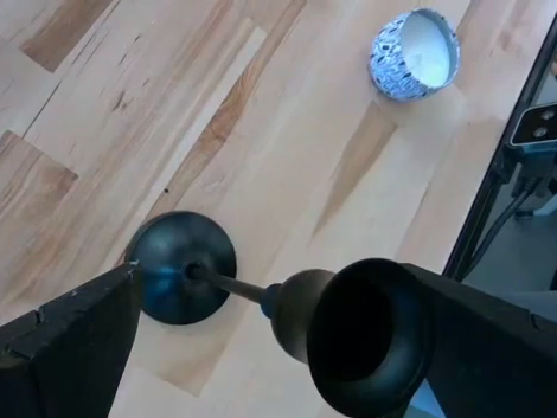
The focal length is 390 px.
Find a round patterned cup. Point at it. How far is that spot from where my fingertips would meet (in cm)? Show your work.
Where the fingertips would meet: pixel (266, 283), depth: about 11.0 cm
Round patterned cup: pixel (414, 64), depth: about 28.2 cm
Forward = object depth - fingertip depth = 28.2 - 11.0 = 17.2 cm
Right of the fingertips: about 12.5 cm
Down from the fingertips: about -13.2 cm
Distance = sqrt(forward^2 + right^2 + down^2) = sqrt(17.2^2 + 12.5^2 + (-13.2)^2) = 25.0 cm
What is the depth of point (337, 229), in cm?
28.8
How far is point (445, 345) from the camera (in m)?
0.082
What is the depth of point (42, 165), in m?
0.216
